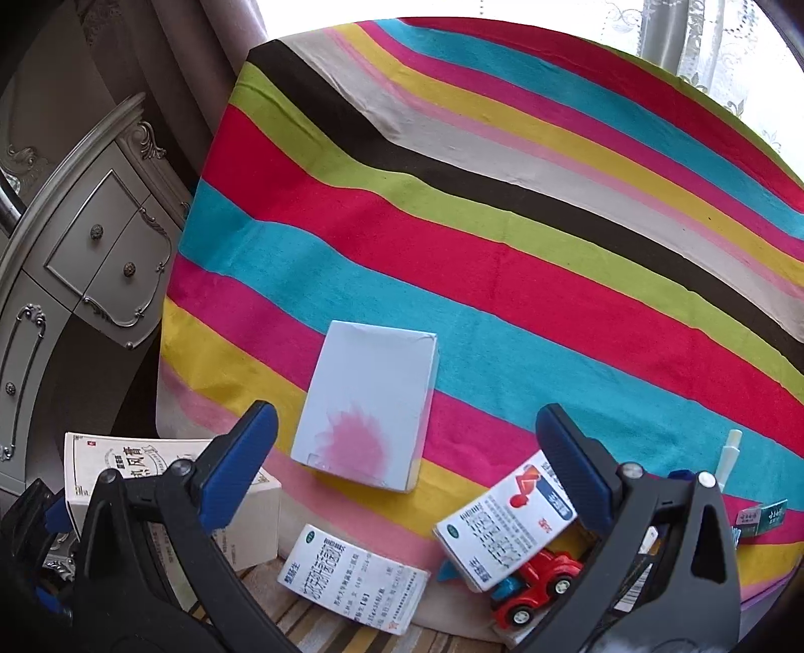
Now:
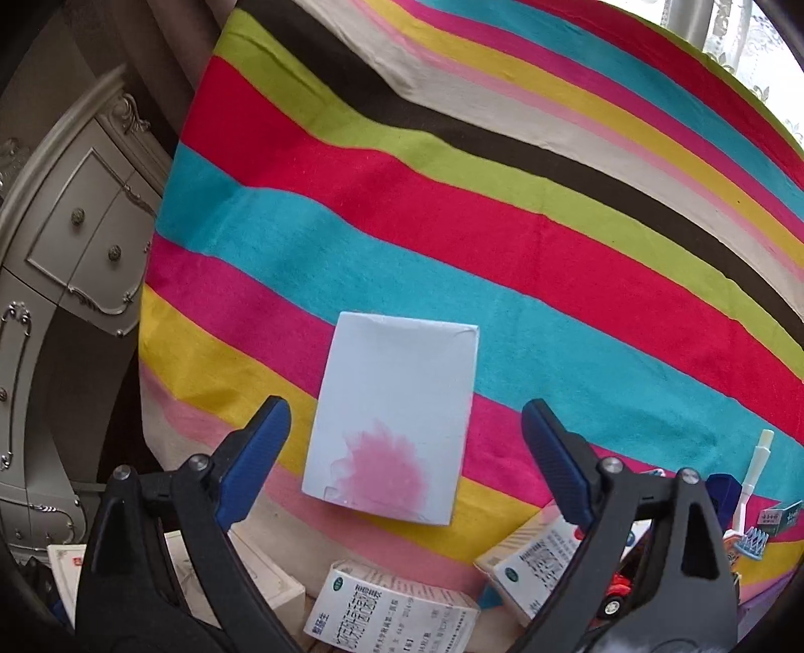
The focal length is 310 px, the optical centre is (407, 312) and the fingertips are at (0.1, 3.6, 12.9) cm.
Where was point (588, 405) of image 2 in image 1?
[535, 402]
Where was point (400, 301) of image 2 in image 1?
[378, 316]
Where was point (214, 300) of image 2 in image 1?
[228, 311]
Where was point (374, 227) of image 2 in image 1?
[360, 256]
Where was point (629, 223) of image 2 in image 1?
[585, 246]
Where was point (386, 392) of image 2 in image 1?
[359, 382]
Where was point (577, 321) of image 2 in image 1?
[528, 332]
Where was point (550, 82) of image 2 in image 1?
[524, 120]
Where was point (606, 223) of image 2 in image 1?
[562, 248]
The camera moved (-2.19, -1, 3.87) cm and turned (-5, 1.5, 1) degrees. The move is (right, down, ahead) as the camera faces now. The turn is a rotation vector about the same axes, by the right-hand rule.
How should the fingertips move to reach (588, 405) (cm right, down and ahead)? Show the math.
In image 1: (535, 402)
Lens distortion: too large to triangulate
Estimated depth ~ 14.3 cm
Right of the camera ~ 9.9 cm
Down from the camera ~ 5.0 cm
From the fingertips = (right, down, depth) - fingertips = (9.9, 5.0, 14.3) - (0.1, 3.6, 12.9) = (9.8, 1.4, 1.4) cm
Is that point where the fingertips would close? no
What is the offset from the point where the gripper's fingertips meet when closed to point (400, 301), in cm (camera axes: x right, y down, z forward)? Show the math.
In image 1: (378, 316)
Lens distortion: small
With the camera's turn undone = (378, 316) rotated by (5, -1.5, -1) degrees = (370, 289)
Disparity in x = 370 - 400 = -30 px
Pixels from centre = 370 - 407 = -37 px
Depth = (focal length * move right - pixels from centre * move ahead) / disparity = (310 * (-2.19) - (-37) * 3.87) / (-30) = (-678.9 - (-143.19)) / (-30) = -535.71 / (-30) = 17.9 cm
Right of the camera = (x - centre x) * depth / focal length = (400 - 407) * 17.9 / 310 = -0.4 cm
Down from the camera = (y - centre y) * depth / focal length = (301 - 312) * 17.9 / 310 = -0.6 cm
From the fingertips = (right, down, depth) - fingertips = (-0.4, -0.6, 17.9) - (0.1, 3.6, 12.9) = (-0.5, -4.2, 5.0) cm
Is that point where the fingertips would close? no
